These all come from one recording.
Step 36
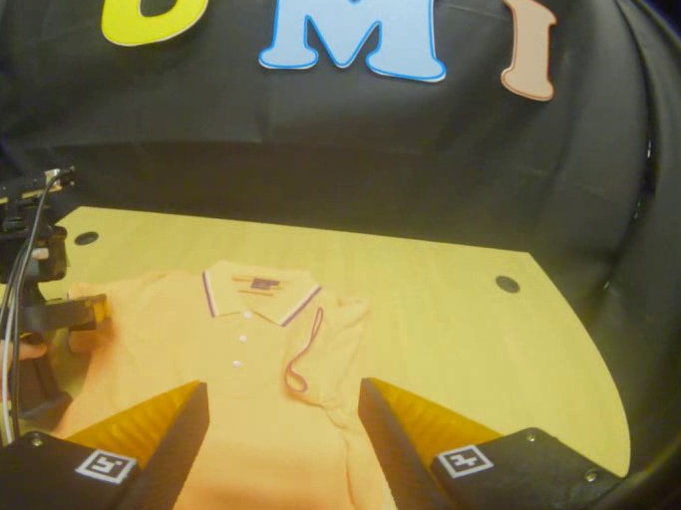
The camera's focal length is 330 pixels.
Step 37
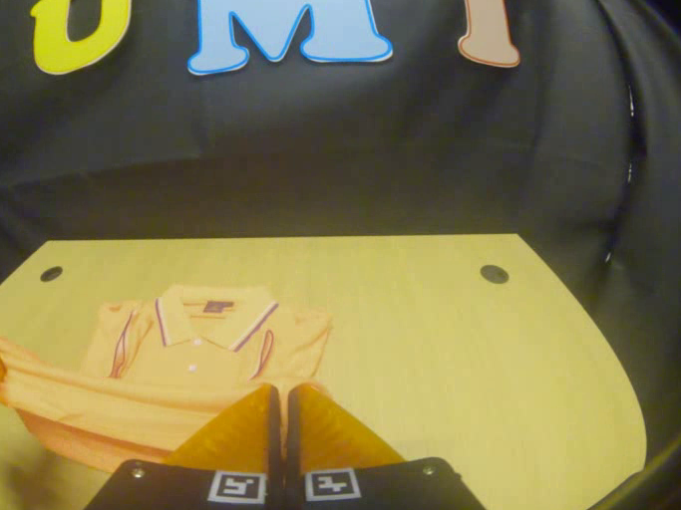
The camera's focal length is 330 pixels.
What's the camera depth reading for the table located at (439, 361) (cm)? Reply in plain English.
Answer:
Roughly 35.9 cm from the viewpoint.
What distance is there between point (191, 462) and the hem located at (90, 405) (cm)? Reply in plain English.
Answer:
About 16.6 cm.
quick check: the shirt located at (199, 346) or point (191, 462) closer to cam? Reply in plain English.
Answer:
Point (191, 462) is in front.
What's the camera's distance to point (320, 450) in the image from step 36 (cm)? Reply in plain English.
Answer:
It's about 25.8 cm away.
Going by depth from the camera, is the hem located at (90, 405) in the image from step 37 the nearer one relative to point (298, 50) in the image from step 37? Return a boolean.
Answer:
true
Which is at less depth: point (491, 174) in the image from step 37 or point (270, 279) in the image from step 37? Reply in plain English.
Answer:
Closer: point (270, 279) in the image from step 37
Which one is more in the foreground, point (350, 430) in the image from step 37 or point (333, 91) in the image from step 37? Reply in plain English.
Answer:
Closer: point (350, 430) in the image from step 37
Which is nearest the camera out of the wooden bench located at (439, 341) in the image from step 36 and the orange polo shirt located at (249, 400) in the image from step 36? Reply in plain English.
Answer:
The orange polo shirt is closer to the camera.
